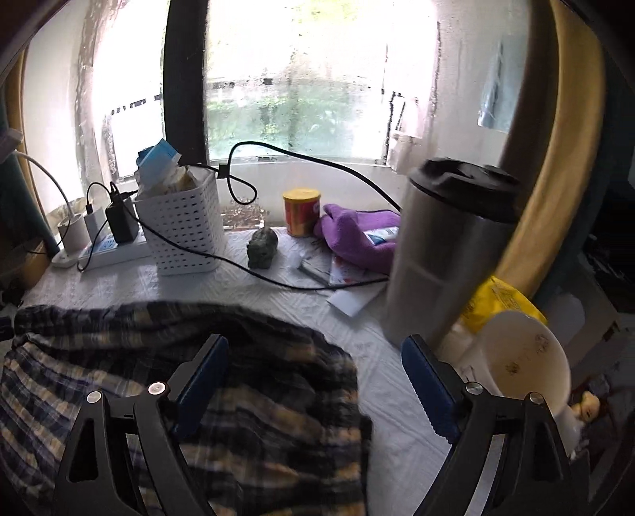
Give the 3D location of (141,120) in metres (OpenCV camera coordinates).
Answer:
(-1.359, -1.184, 1.265)

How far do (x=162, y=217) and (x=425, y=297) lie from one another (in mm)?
286

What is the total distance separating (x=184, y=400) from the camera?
2.56 inches

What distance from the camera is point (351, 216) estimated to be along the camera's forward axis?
0.268 m

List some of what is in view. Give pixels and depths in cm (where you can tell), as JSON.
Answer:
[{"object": "white basket", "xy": [187, 230], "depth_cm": 26.1}, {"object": "steel tumbler", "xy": [445, 254], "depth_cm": 14.2}, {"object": "white mug", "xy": [524, 357]}]

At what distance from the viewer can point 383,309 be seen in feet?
0.842

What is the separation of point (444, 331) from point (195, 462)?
21.2cm

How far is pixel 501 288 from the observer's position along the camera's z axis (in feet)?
0.728

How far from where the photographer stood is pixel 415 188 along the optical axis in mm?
141

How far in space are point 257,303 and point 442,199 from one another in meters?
0.211

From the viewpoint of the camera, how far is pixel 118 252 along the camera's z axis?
30.3cm

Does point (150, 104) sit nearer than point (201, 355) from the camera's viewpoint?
No

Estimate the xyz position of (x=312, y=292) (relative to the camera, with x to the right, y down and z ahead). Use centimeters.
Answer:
(-0.3, 2.4, 27.8)

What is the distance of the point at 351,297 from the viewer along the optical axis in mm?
259

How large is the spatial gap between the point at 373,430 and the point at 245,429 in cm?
10.3

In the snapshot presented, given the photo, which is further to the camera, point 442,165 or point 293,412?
point 442,165

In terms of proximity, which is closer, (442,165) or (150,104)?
(442,165)

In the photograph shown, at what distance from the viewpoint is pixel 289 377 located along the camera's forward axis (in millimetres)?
141
